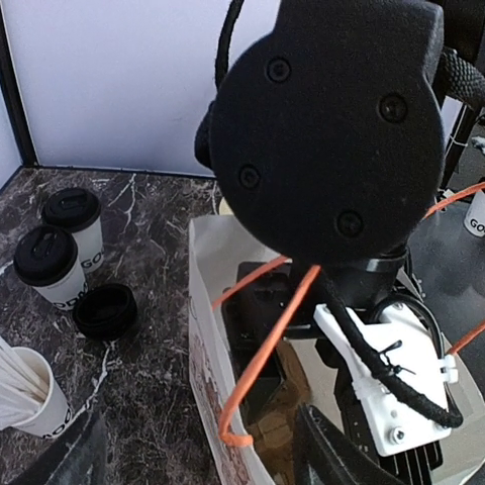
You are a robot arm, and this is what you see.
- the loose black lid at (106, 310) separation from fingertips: 39.8 cm
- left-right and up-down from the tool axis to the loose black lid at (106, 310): left 12.3 cm and down 18.9 cm
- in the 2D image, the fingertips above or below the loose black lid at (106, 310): below
